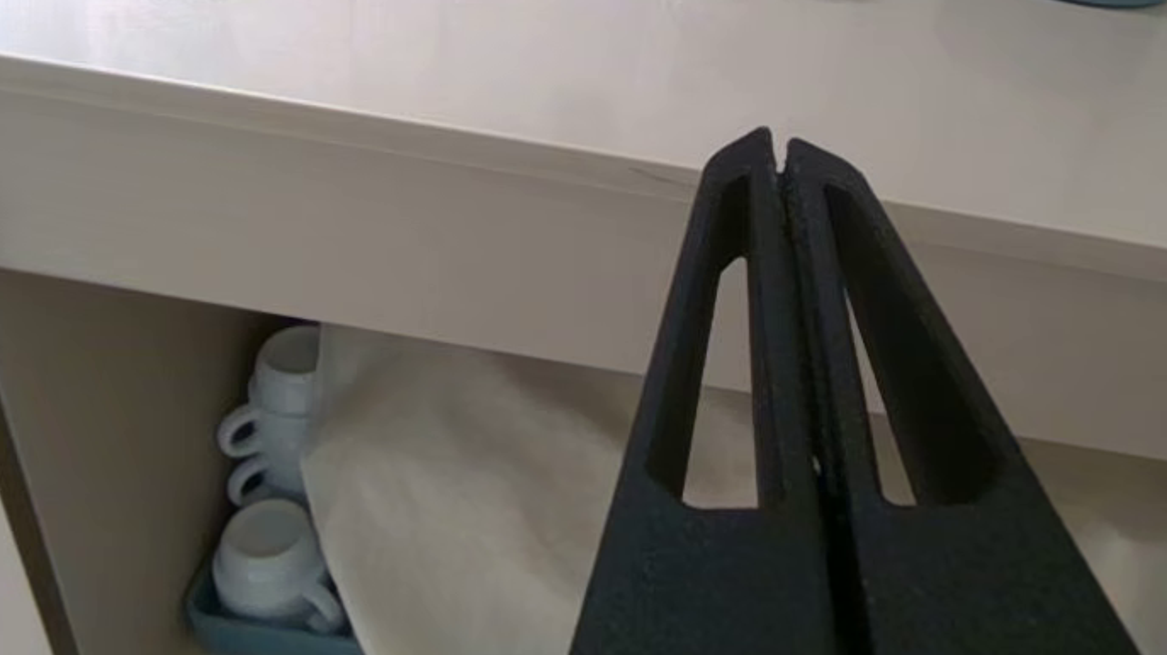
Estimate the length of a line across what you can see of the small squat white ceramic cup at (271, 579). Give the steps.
Physical size ≈ 8.1 cm
Edges: (246, 508), (288, 624)
Size in the image = sqrt((288 - 246)^2 + (624 - 508)^2) = 123 px
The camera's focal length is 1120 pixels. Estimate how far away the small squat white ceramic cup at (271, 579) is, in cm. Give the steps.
Depth = focal length * physical size / size in the image = 1120 * 8.1 / 123 = 73.8 cm
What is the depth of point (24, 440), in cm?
52.0
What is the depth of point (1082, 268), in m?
0.39
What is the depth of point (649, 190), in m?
0.39
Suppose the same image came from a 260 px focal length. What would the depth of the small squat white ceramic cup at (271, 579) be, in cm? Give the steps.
Depth = focal length * physical size / size in the image = 260 * 8.1 / 123 = 17.1 cm
